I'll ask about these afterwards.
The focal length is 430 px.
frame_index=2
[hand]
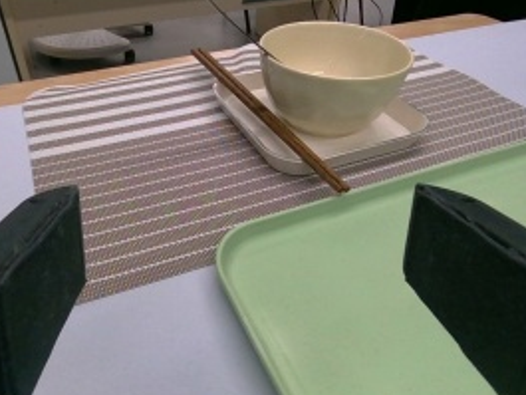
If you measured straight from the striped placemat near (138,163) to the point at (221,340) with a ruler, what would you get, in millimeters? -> about 163 mm
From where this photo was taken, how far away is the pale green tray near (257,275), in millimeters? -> about 253 mm
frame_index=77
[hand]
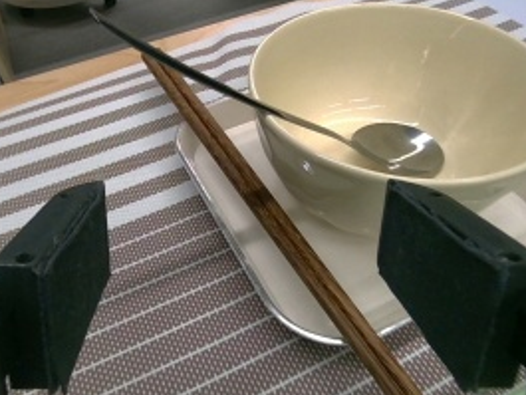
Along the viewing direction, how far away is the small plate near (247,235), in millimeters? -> about 208 mm
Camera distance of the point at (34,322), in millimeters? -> about 66 mm
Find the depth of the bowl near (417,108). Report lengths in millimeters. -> about 238 mm
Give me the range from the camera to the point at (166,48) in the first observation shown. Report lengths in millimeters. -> about 1954 mm
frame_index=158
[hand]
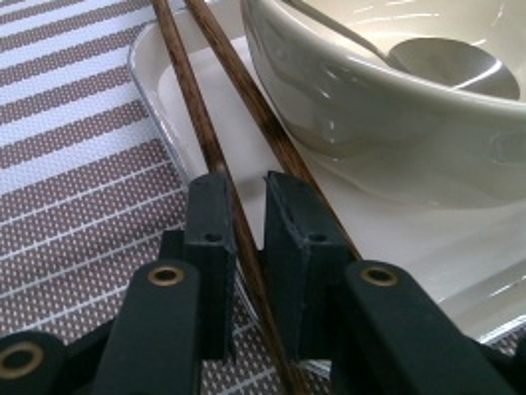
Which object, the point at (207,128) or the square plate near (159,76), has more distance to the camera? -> the square plate near (159,76)
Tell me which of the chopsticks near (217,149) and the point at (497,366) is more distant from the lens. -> the chopsticks near (217,149)
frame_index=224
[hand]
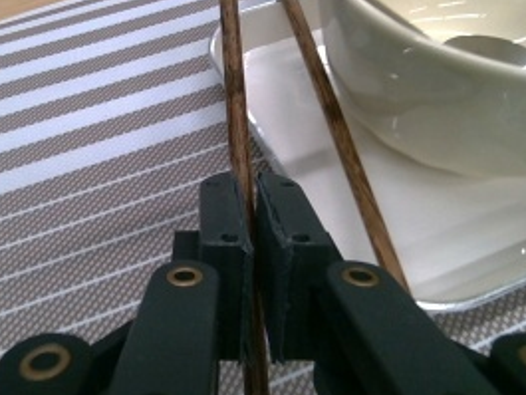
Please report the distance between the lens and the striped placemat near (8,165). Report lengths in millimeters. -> about 165 mm
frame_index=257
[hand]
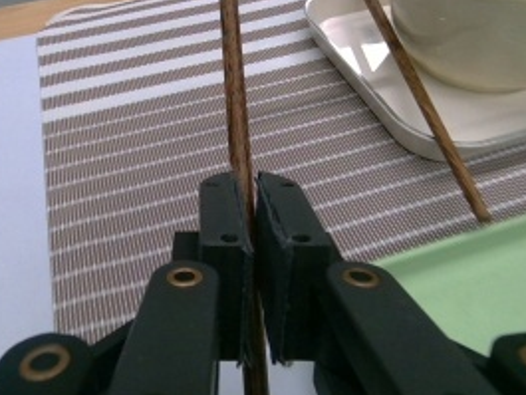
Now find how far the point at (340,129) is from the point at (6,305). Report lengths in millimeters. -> about 176 mm
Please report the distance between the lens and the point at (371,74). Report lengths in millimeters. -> about 255 mm
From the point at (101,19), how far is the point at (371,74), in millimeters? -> about 191 mm
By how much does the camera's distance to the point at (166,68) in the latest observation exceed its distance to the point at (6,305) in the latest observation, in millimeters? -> about 97 mm
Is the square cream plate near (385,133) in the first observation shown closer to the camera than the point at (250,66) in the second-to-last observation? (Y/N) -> N
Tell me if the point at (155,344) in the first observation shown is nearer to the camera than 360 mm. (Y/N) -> Y
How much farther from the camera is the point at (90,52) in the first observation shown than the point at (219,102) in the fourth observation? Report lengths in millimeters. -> 1522 mm
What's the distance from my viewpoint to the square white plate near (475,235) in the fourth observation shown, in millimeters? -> about 155 mm
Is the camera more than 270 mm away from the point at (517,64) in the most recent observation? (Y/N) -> N
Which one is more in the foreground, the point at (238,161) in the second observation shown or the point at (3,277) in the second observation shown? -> the point at (3,277) in the second observation shown
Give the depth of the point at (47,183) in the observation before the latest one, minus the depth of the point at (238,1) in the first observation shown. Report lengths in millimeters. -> -1356 mm
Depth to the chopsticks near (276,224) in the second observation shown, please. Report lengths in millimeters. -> about 185 mm
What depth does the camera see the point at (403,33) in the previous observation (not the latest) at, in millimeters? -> about 110 mm
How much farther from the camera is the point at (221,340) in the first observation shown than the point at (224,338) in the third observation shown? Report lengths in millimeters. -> 145 mm
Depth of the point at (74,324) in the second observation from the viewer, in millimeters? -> about 77 mm
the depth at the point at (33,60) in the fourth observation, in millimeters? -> about 202 mm
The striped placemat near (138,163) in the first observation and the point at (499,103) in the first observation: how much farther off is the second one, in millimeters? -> about 122 mm
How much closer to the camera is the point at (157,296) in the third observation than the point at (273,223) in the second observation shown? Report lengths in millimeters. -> 122 mm
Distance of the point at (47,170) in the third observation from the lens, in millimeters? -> about 144 mm
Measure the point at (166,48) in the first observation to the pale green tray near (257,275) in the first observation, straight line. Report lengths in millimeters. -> about 1911 mm
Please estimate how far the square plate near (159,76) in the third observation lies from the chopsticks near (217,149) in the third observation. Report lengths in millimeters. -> about 62 mm
